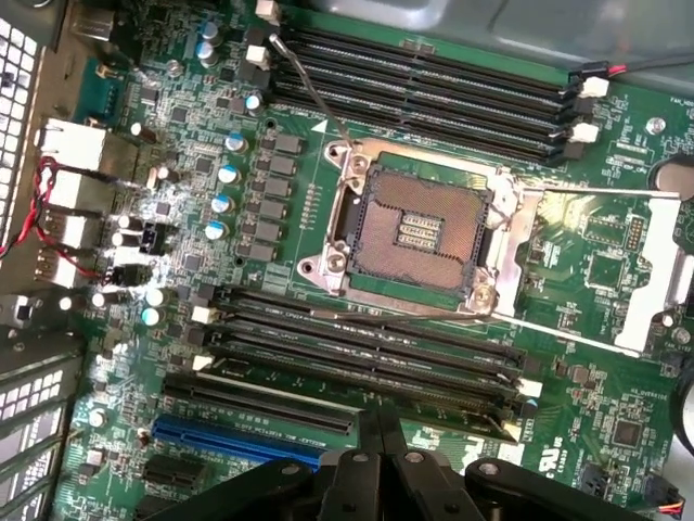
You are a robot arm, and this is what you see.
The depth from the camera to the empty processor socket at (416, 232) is 20.3 cm.
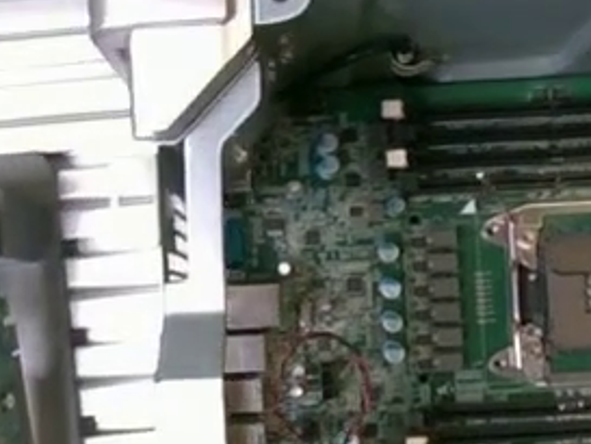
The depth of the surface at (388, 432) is 35.2 cm.
